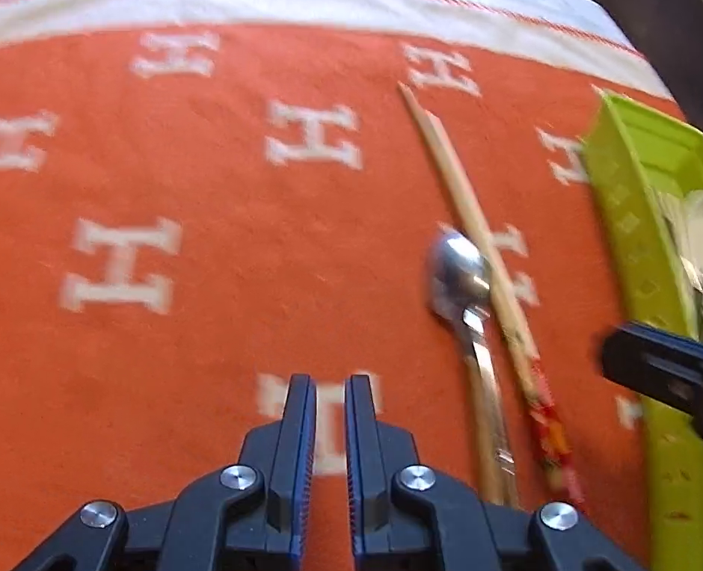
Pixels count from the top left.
does the spot at pixel (14, 187) sit further than 30 centimetres away from the lens
no
Distance of the spot at pixel (250, 222) from the lens? Tell me briefly.
The depth of the spot at pixel (250, 222) is 20.9 centimetres.
Camera-to-spot at pixel (583, 412) range? Use a full sentence.
The camera sees the spot at pixel (583, 412) at a depth of 20.1 centimetres.
Is the camera closer to the spot at pixel (625, 491) than to the spot at pixel (229, 75)?
yes
Can you estimate how far the spot at pixel (250, 222) is from the spot at pixel (229, 75)? Use a full sentence.
The spot at pixel (250, 222) lies at a distance from the spot at pixel (229, 75) of about 10.6 centimetres.
Can you tell how far the spot at pixel (616, 403) is from the camera? Use a full sentence.
The z-distance from the camera to the spot at pixel (616, 403) is 20.6 centimetres.
Please tell me the depth of the spot at pixel (127, 93) as seen from the camera. Use a full sentence.
The z-distance from the camera to the spot at pixel (127, 93) is 22.9 centimetres.
